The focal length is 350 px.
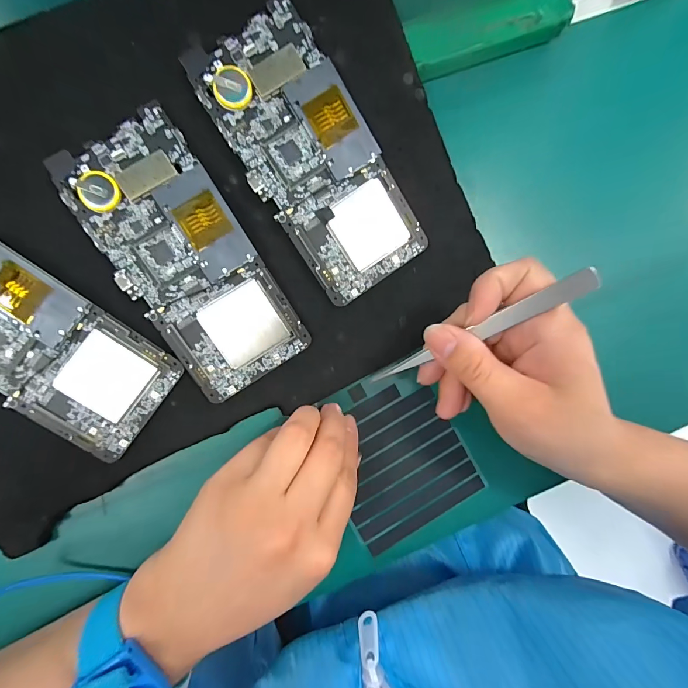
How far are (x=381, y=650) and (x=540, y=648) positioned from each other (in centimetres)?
8.0

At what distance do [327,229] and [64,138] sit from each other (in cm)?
14.4

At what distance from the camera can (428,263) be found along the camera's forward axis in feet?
0.748

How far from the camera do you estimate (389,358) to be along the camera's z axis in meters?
0.228

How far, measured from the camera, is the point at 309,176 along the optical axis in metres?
0.207

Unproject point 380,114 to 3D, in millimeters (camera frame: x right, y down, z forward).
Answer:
(22, -138, 217)

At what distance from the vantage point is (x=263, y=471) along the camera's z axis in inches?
6.41

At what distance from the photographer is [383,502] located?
0.755 ft

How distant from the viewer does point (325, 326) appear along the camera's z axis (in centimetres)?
22.0

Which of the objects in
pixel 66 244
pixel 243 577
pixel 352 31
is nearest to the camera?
pixel 243 577

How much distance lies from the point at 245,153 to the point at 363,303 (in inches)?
4.25

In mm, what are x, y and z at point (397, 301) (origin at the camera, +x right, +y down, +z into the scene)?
(35, -26, 225)

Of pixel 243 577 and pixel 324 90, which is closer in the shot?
pixel 243 577

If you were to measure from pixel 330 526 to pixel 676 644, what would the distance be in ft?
0.555

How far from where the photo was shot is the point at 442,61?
0.228m

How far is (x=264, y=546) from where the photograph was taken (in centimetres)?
14.9

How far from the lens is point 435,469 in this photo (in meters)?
0.237

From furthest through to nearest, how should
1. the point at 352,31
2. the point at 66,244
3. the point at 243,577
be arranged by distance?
the point at 352,31 > the point at 66,244 > the point at 243,577

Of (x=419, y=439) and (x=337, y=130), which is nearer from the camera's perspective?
(x=337, y=130)

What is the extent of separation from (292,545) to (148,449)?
11.6 cm

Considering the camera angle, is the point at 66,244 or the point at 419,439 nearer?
the point at 66,244

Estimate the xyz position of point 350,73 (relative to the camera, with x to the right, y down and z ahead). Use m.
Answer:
(0.004, -0.157, 0.210)

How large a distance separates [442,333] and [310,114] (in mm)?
143
